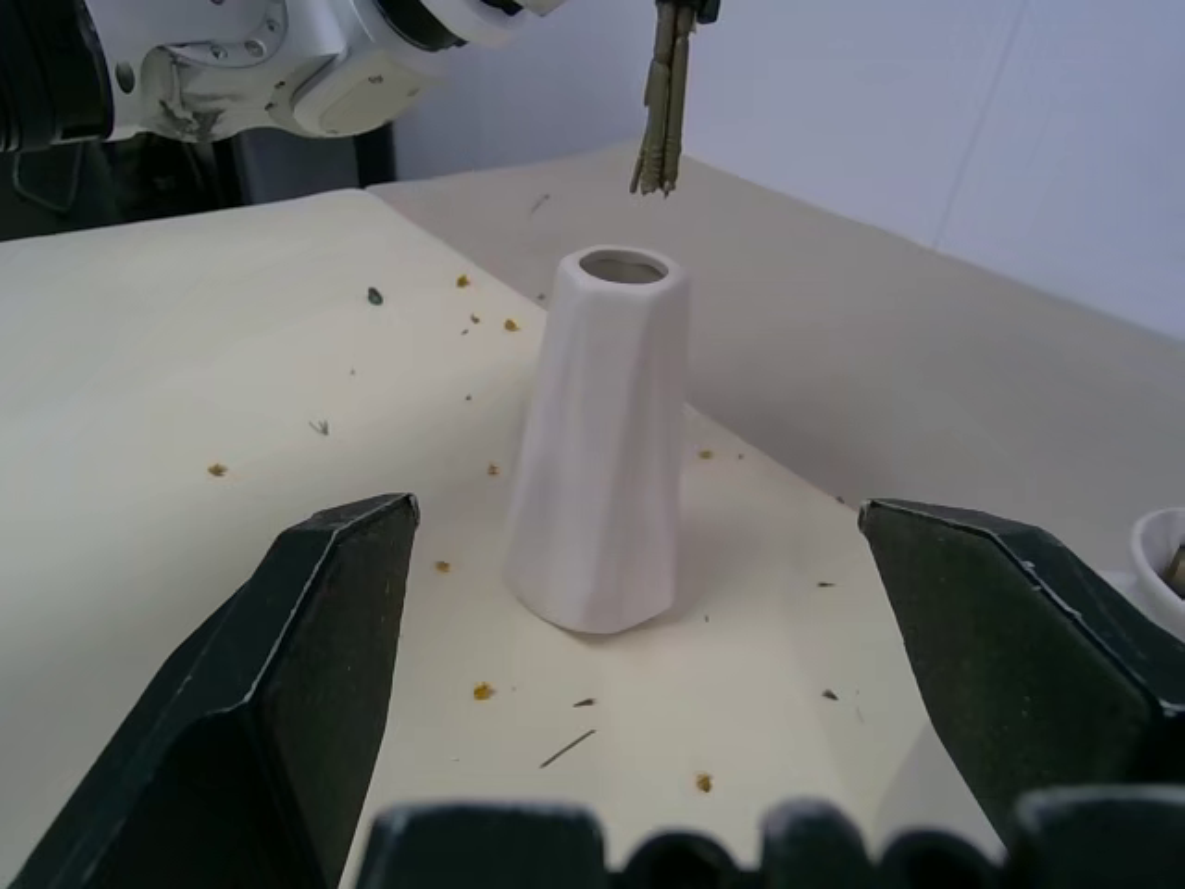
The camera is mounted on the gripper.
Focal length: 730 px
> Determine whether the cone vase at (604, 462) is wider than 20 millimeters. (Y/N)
Y.
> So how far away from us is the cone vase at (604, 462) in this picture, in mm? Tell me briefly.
Maybe 259 millimeters.
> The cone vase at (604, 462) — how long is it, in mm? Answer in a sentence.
I'd say 148 millimeters.
